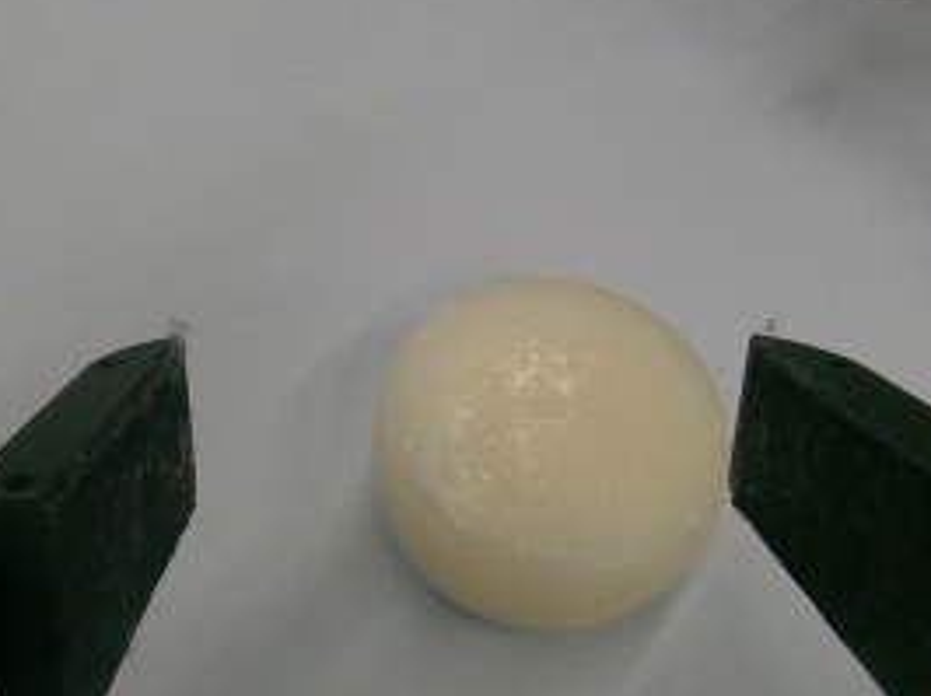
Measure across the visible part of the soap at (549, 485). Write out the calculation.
Actual size ≈ 6.5 cm
Endpoints: (538, 629), (565, 280)
Size in pixels = √((565 − 538)² + (629 − 280)²) = 350 px
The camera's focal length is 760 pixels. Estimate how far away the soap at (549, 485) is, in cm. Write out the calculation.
Distance = focal length × actual size ÷ size in pixels = 760 × 6.5 ÷ 350 = 14.1 cm
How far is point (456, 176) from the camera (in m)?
0.212
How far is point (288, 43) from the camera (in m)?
0.241
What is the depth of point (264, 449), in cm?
16.6
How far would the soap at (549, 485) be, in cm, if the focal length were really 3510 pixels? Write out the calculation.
Distance = focal length × actual size ÷ size in pixels = 3510 × 6.5 ÷ 350 = 65.2 cm
